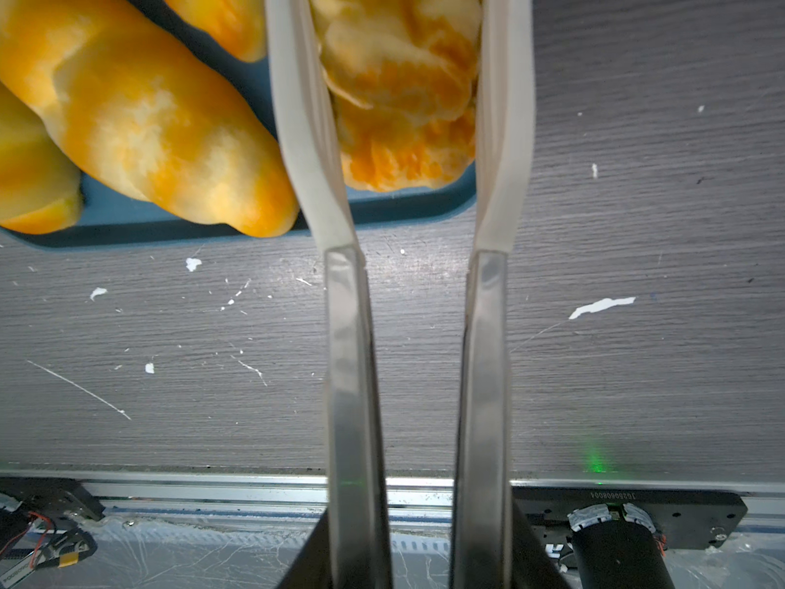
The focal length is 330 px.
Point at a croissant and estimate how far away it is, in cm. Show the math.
Position in the image: (144, 117)
Opposite edges: (84, 170), (185, 48)
Apparent span = √((185 - 84)² + (170 - 48)²) = 158 px
Physical span ≈ 5.7 cm
Depth = focal length · physical span / apparent span = 330 · 5.7 / 158 = 11.9 cm
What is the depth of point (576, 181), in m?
0.15
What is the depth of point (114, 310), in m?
0.21
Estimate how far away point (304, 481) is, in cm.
30.4
